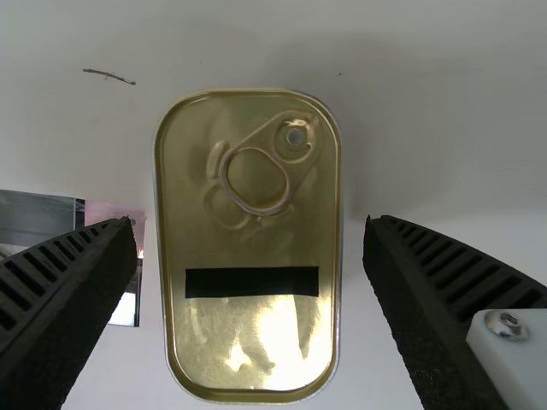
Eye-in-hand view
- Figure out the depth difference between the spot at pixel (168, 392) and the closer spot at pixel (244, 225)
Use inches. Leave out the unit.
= 2.4
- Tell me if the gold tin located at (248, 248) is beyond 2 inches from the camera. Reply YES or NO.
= YES
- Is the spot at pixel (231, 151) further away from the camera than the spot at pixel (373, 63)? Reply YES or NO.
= NO
